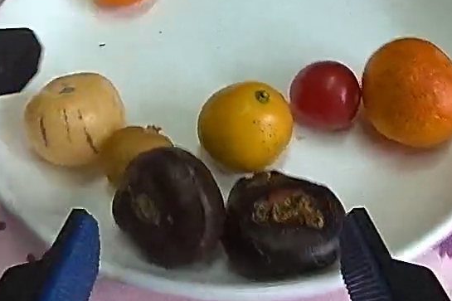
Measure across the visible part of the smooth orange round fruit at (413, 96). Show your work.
Real size ≈ 4.4 cm
Endpoints: (413, 38), (413, 147)
Apparent size = 147 − 38 = 109 px
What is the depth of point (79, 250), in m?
0.106
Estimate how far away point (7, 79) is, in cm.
12.7
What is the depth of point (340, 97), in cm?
20.6
